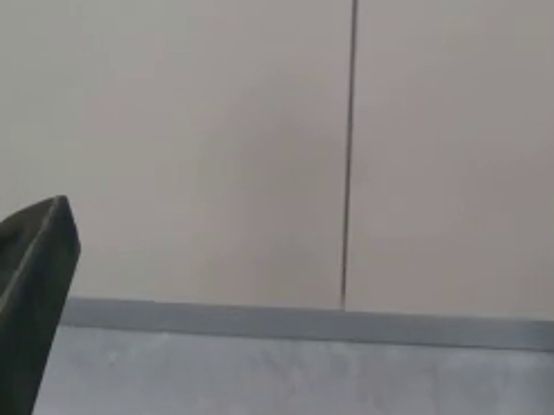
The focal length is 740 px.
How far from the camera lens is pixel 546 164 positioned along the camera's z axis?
0.730 metres

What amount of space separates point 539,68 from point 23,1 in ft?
1.536

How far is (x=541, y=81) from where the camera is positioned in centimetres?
67.5

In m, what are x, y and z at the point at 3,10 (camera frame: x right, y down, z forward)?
(-0.249, -0.178, 0.678)

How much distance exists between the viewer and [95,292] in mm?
899

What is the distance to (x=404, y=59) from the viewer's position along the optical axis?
26.51 inches

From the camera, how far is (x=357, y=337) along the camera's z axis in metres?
0.988

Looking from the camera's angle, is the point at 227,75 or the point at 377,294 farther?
the point at 377,294

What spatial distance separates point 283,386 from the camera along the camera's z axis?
0.938 meters

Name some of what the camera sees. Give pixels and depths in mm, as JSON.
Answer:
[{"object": "cabinet doors", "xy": [353, 61], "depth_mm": 681}]

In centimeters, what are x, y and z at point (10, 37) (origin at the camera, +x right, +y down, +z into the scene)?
(-24.8, -15.7, 69.4)

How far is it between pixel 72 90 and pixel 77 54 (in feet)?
0.132

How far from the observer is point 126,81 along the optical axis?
71.4 cm

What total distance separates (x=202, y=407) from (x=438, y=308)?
1.052 ft

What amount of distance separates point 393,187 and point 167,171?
0.781 ft

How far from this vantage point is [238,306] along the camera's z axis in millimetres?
897

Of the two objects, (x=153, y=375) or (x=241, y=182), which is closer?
(x=241, y=182)

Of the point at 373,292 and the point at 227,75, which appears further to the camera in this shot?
the point at 373,292
